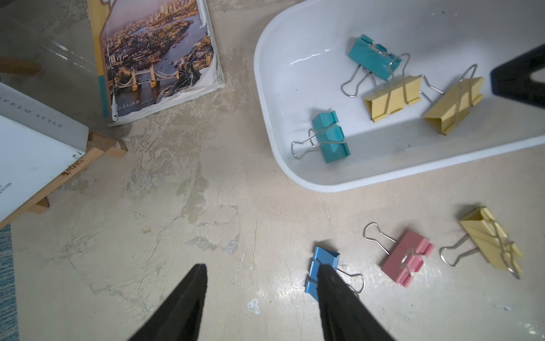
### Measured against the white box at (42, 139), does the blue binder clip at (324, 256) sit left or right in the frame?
right

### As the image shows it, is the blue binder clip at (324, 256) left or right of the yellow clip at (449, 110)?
left

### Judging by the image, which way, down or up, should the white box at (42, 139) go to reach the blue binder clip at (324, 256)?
down

